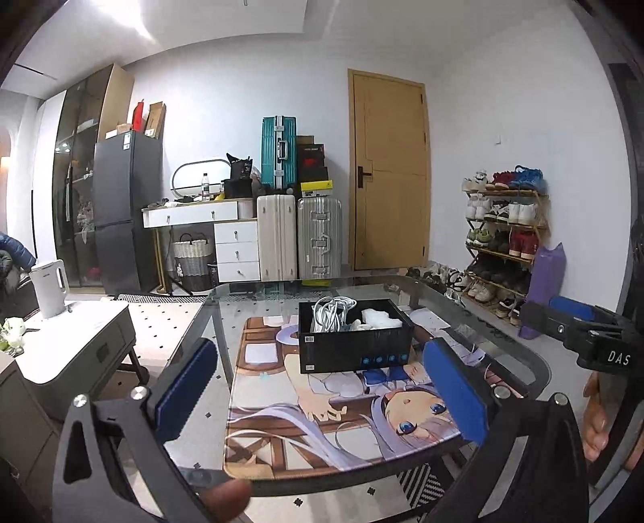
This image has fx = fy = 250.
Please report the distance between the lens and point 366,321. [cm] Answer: The camera is 42.3 cm from point 366,321.
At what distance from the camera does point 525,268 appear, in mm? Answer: 1313 mm or so.
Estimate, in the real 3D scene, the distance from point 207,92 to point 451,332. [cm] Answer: Just about 279.3 cm.
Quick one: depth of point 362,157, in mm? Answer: I'd estimate 2308 mm.
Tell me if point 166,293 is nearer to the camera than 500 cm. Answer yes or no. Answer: yes
